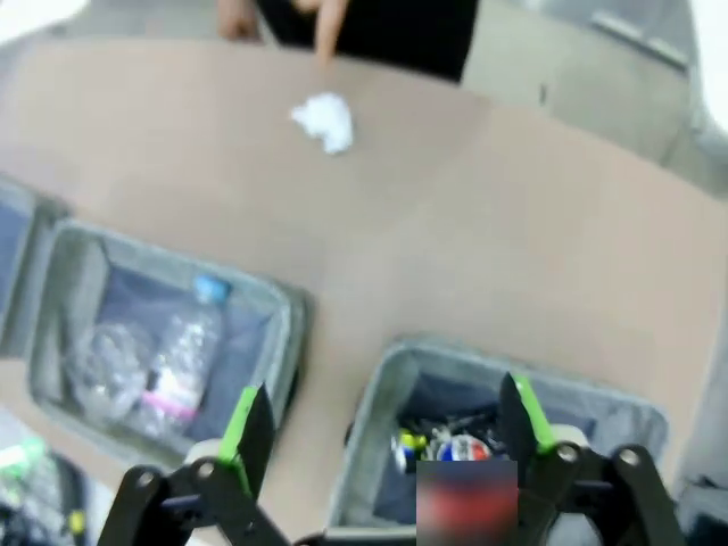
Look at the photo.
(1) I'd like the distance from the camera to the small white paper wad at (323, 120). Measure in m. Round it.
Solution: ~0.41 m
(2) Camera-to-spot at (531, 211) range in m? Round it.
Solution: ~0.41 m
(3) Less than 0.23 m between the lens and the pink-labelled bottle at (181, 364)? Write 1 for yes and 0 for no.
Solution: 0
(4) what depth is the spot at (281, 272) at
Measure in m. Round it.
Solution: ~0.42 m
